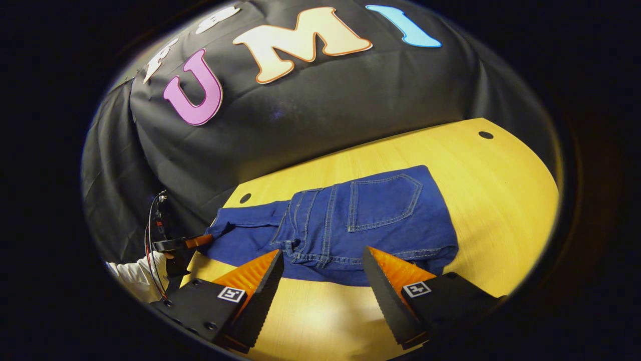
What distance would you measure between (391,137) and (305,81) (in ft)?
1.077

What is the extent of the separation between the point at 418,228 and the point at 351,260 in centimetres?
9.9

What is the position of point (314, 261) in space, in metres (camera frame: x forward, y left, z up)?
(0.209, 0.010, -0.129)

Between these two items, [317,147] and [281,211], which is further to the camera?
[317,147]

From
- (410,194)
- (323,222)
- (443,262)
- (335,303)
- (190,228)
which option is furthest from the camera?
(190,228)

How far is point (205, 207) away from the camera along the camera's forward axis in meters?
0.683

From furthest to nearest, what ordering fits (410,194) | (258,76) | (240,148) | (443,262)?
(240,148) > (258,76) > (410,194) > (443,262)

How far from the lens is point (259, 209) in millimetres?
416

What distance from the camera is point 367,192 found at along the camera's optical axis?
0.260 meters

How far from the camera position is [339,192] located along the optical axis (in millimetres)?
286

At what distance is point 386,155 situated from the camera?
0.399 metres

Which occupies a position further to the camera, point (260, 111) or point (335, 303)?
point (260, 111)

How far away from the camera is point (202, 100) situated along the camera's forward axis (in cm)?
34.1

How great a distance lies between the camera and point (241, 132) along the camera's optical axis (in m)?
0.456

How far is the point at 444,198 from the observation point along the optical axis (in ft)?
0.721

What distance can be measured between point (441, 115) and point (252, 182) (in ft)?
2.559

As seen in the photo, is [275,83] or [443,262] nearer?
[443,262]

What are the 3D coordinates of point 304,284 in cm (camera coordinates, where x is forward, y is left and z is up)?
(19.8, 2.6, -17.3)

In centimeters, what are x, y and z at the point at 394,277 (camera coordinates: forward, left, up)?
(8.3, -5.0, -7.1)

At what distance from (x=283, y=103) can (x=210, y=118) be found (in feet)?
0.866

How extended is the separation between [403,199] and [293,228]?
0.190 meters

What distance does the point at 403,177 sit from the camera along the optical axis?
0.249 m

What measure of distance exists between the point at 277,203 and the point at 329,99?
357 millimetres
